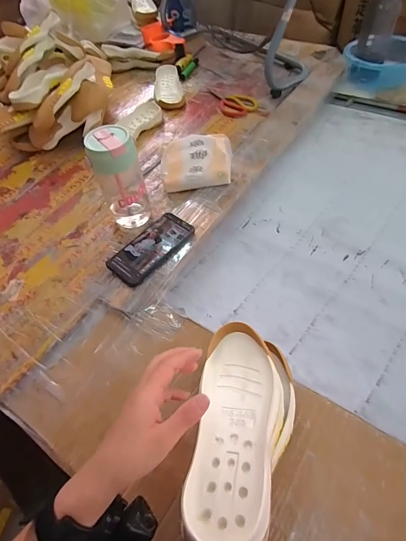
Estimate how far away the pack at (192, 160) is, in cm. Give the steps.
Endpoints: (160, 164), (231, 164)
Actual size ≈ 15.4 cm
Apparent size = 231 - 160 = 71 px
Focal length ≈ 320 px
Depth = focal length × actual size / apparent size = 320 × 15.4 / 71 = 69.4 cm
